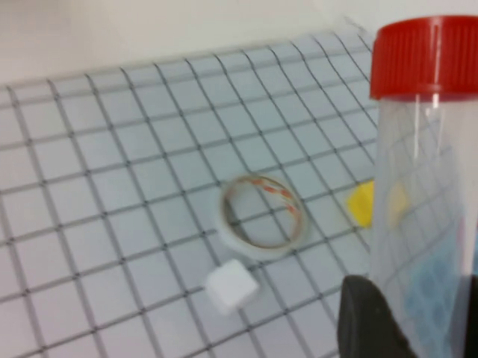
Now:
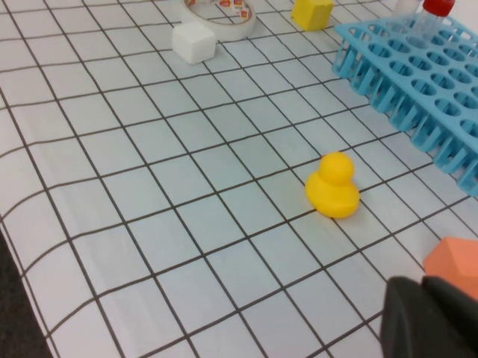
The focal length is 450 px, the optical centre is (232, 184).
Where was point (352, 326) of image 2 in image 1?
out of view
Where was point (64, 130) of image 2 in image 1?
out of view
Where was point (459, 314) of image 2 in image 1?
on the gripper
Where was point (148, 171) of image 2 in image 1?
out of view
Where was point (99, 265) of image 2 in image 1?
out of view
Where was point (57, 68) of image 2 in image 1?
[64, 348]
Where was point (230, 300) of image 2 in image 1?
out of view
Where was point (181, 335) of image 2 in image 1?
out of view
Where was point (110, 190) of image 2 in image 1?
out of view
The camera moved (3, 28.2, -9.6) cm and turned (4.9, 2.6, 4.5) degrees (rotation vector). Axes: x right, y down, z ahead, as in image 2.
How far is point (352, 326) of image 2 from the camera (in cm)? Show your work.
Same point in image 1: out of view, so can't triangulate
Estimated depth ≈ 32.7 cm
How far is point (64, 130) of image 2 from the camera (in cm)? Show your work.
Same point in image 1: out of view, so can't triangulate
Estimated depth ≈ 38.7 cm
